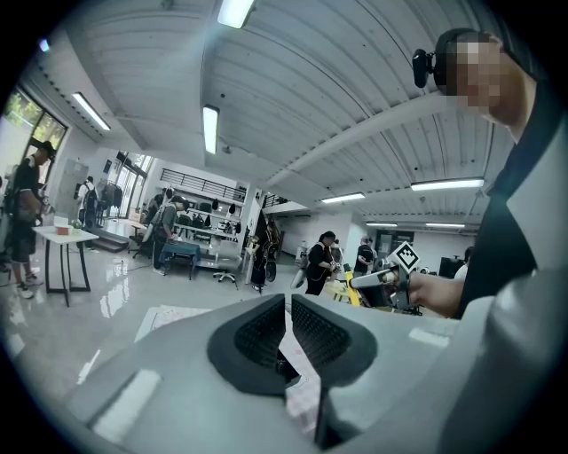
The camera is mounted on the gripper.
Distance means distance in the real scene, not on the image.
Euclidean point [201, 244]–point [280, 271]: 2.56 m
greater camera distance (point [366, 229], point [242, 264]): Point [366, 229]
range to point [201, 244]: 3.16 m
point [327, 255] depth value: 2.03 m
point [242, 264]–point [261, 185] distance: 2.38 m
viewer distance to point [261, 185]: 3.90 m
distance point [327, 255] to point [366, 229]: 3.74 m
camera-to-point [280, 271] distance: 4.31 m
